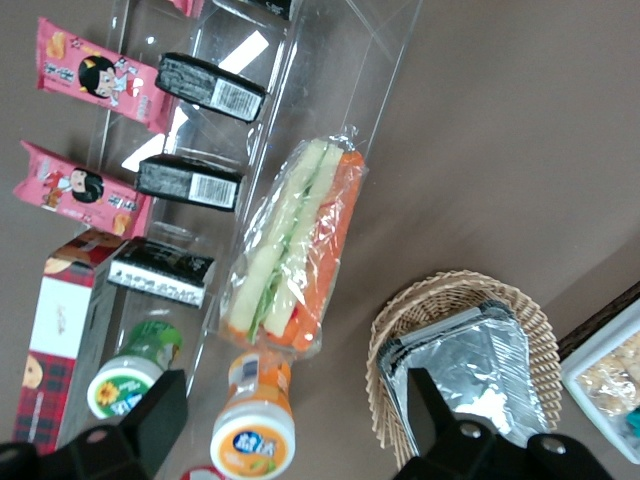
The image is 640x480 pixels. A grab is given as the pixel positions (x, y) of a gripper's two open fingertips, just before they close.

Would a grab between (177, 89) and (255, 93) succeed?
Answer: No

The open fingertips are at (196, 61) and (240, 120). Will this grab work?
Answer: No

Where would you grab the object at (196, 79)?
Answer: [[210, 124], [228, 56]]

